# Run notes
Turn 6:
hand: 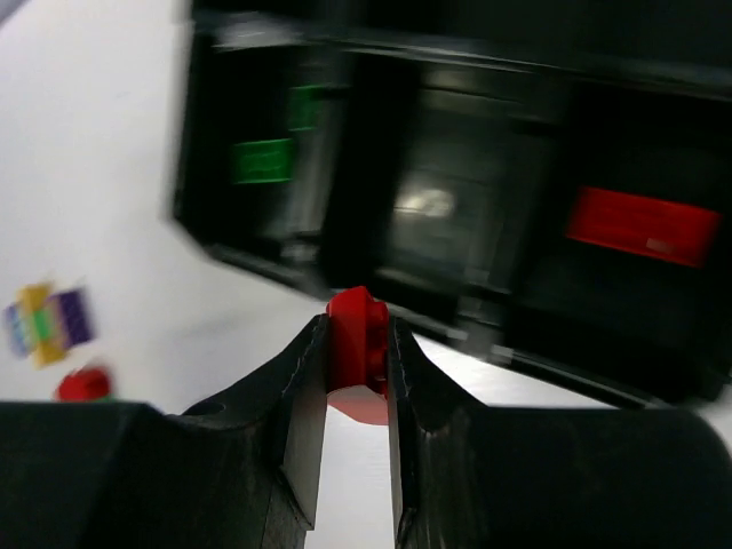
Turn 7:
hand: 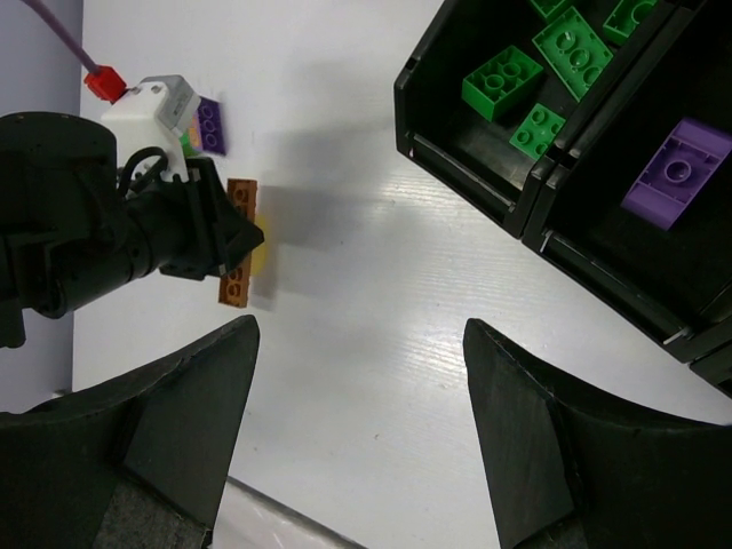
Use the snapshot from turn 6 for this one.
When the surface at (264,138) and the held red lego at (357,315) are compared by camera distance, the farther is the surface at (264,138).
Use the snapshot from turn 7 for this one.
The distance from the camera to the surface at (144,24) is 567 millimeters.
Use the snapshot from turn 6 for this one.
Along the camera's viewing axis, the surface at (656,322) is 279 millimeters out.
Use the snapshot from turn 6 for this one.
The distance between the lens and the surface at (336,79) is 260 millimeters.
